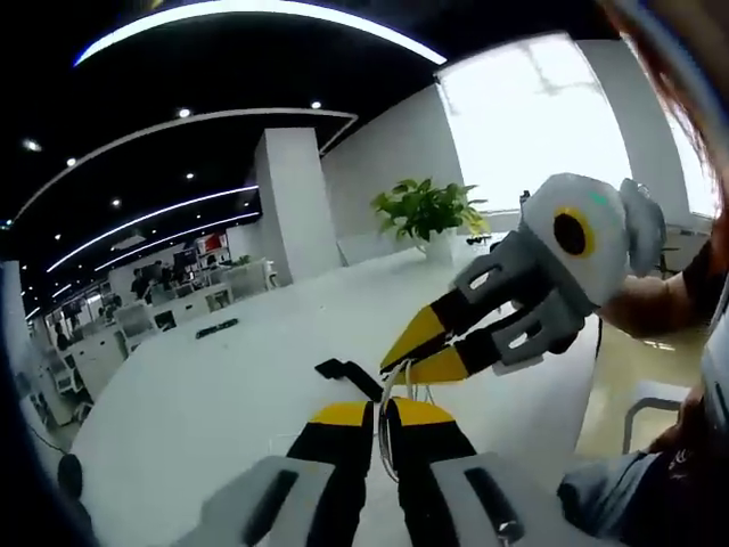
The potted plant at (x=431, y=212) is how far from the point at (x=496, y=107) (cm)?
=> 191.4
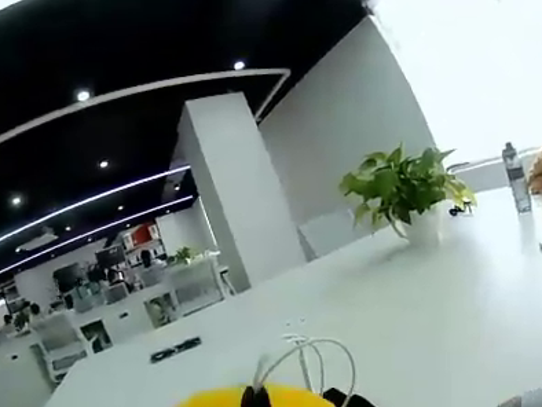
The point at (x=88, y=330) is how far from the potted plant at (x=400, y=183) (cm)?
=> 238.5
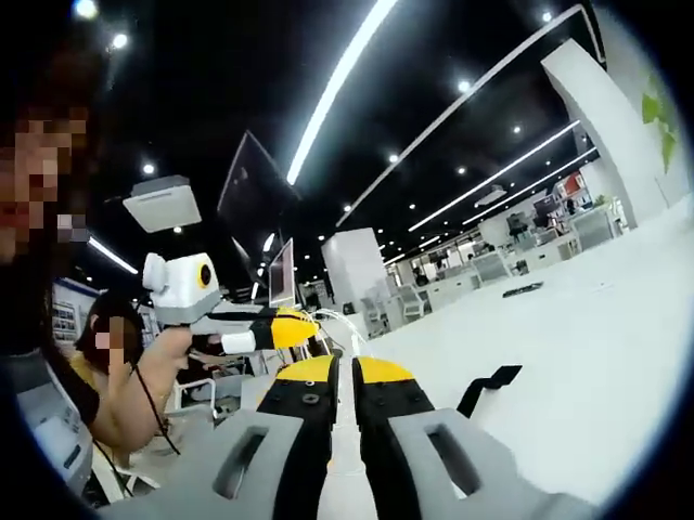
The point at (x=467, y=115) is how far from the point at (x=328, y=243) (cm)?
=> 423.0
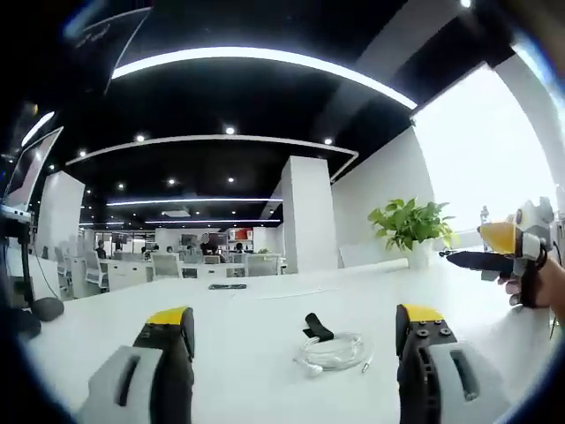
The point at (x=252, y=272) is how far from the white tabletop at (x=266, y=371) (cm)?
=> 216.3
